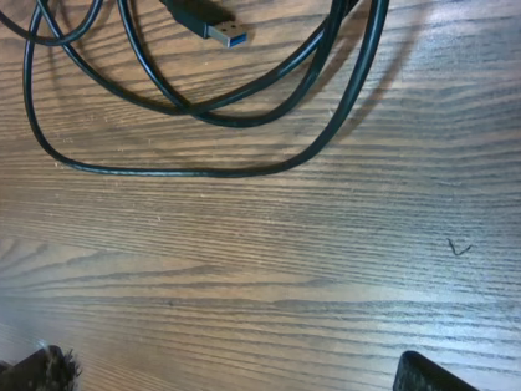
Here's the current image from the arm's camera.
In the gripper's camera frame: up or down to point at the USB plug at 202,23? Up
What's the sideways correction so the jaws line up with the USB plug at 202,23 (cm)? Left: 1.7 cm
Determine the axial distance between the fingertips and the USB plug at 202,23. (in cm) 12.9 cm
